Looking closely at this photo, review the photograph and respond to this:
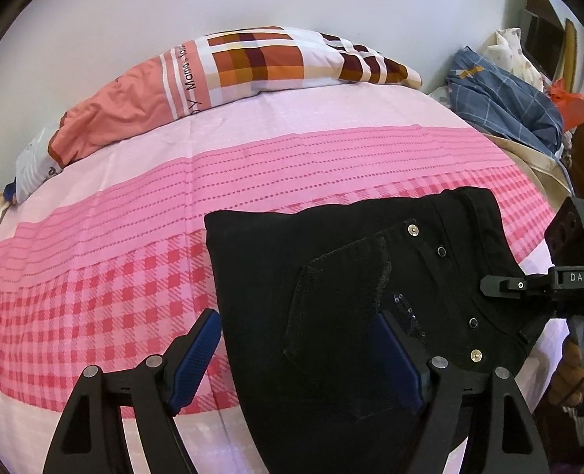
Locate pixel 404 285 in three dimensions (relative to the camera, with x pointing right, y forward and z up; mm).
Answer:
(98, 191, -41)

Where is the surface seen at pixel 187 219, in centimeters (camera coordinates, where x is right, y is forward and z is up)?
(-12.7, 27.7, 2.3)

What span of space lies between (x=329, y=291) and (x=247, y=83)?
17.07 inches

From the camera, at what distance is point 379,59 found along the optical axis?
1.674 feet

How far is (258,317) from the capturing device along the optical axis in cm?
17.2

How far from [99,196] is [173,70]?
268 millimetres

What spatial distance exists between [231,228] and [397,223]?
6.24 inches

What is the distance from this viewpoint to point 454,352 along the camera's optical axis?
0.154 m

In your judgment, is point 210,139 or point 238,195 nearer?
point 238,195

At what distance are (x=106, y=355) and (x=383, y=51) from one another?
0.961m

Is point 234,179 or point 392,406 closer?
point 392,406

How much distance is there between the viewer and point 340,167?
1.070ft

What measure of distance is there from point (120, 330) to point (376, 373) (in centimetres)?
25.3

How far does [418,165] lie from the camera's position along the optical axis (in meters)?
0.340

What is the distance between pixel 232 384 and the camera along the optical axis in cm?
17.7

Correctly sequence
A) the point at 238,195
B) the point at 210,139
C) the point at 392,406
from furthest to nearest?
the point at 210,139, the point at 238,195, the point at 392,406

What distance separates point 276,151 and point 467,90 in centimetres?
86.4

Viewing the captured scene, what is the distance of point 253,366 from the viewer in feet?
0.494

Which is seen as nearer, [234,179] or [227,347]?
[227,347]

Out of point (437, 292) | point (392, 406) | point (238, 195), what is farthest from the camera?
point (238, 195)

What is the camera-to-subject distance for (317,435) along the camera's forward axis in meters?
0.122

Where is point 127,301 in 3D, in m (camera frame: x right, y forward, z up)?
(-0.185, 0.218, -0.069)

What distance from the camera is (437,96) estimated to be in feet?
2.350
